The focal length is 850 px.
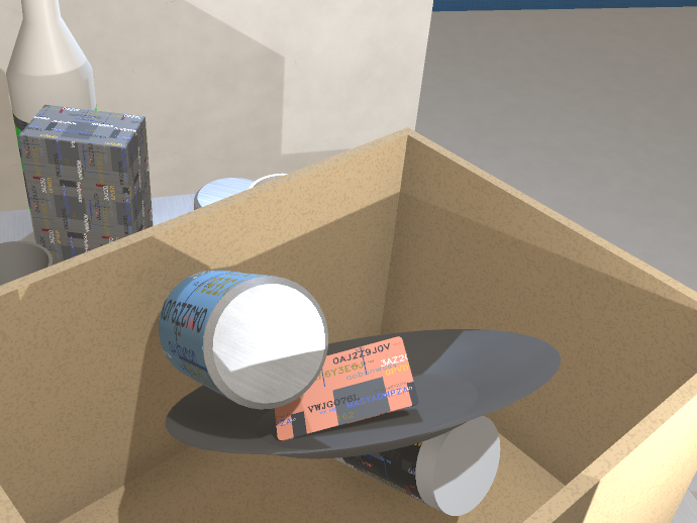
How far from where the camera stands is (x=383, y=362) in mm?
521

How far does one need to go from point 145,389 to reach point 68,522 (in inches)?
4.49

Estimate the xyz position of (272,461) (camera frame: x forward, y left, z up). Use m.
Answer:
(0.670, 0.060, -0.158)

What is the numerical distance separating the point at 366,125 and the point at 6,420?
0.747 metres

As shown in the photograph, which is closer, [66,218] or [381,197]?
[381,197]

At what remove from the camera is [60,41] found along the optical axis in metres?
0.742

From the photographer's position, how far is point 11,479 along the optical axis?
21.87 inches

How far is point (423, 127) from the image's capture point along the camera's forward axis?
9.091 feet

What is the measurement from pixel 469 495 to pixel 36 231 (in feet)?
1.469

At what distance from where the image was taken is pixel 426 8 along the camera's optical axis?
1.090m

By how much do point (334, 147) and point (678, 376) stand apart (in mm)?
708

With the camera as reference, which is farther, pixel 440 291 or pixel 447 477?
pixel 440 291

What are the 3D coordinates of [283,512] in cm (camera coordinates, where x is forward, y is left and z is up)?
(63.4, 4.9, -18.7)

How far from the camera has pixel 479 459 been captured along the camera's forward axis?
0.561m

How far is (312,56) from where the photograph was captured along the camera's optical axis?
1.084 m

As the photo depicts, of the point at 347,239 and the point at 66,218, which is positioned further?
the point at 66,218

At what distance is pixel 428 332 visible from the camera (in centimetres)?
63.8
